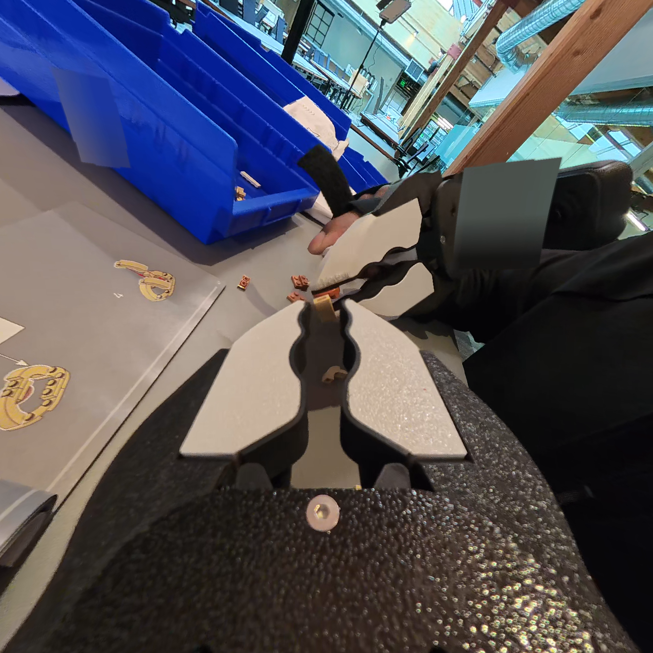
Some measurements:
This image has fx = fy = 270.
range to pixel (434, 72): 4975 mm
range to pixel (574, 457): 226 mm
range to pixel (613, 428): 213 mm
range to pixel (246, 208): 251 mm
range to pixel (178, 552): 44 mm
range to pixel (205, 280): 235 mm
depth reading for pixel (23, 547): 98 mm
